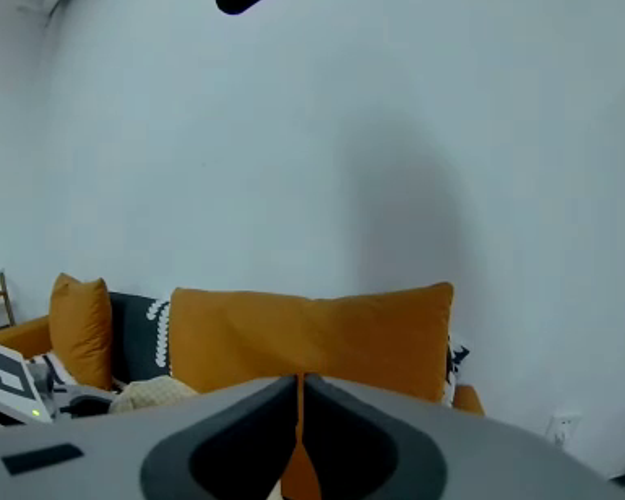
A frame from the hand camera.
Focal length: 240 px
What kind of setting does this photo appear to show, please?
A room with a sofa
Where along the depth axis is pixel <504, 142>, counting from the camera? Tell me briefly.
Around 344 millimetres.
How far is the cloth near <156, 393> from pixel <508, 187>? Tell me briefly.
Roughly 575 millimetres in a straight line.
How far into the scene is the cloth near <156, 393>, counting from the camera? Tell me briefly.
199 millimetres, roughly.
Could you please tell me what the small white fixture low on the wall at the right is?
A wall outlet
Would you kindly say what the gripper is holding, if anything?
The gripper does not appear to be holding anything.
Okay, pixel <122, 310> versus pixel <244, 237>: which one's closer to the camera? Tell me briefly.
The nearer one is pixel <244, 237>.
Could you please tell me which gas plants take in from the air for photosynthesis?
Carbon dioxide
